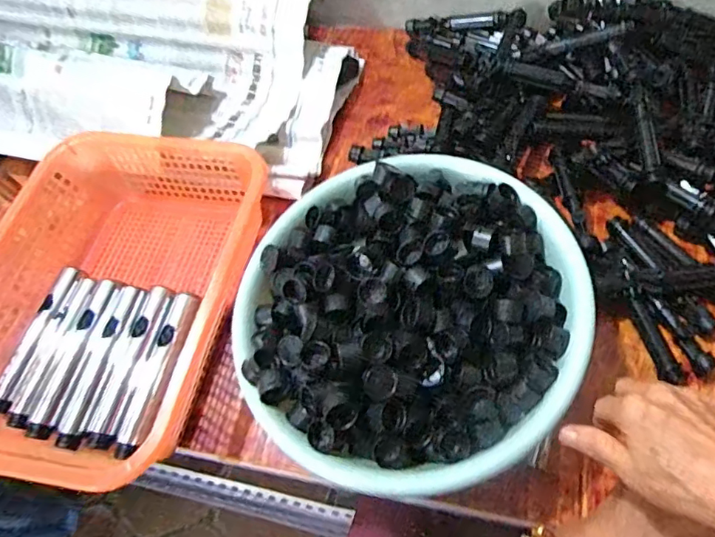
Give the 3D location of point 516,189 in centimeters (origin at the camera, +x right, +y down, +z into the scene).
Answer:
(15.2, -7.5, 49.0)

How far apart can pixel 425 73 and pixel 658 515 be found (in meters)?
0.567

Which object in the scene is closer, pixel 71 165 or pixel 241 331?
pixel 241 331

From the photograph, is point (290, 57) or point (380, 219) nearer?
point (380, 219)

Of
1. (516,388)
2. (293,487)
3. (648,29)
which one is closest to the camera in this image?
(516,388)

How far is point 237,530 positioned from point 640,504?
3.210ft

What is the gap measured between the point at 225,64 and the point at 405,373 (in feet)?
1.646

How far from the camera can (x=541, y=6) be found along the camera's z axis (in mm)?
666

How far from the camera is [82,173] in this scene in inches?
25.89

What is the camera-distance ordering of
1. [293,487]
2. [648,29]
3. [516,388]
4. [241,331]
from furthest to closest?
[293,487] > [648,29] > [241,331] > [516,388]

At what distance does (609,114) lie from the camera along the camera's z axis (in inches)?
23.13

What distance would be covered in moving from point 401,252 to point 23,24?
70.4 centimetres

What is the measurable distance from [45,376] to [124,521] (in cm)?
75.1

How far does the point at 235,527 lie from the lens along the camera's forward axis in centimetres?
118.2

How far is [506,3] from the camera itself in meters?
0.677

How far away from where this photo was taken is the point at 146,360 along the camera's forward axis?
1.805 feet

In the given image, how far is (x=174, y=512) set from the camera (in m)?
1.206

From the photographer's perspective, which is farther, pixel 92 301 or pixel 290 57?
pixel 290 57

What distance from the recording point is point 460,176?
512 mm

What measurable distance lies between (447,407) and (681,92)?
0.456m

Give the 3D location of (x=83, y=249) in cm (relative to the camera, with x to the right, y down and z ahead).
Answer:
(-30.9, -2.6, 67.6)

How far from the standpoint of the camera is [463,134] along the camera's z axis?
59.2cm

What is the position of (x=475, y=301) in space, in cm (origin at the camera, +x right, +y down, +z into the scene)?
(10.2, 2.7, 45.1)
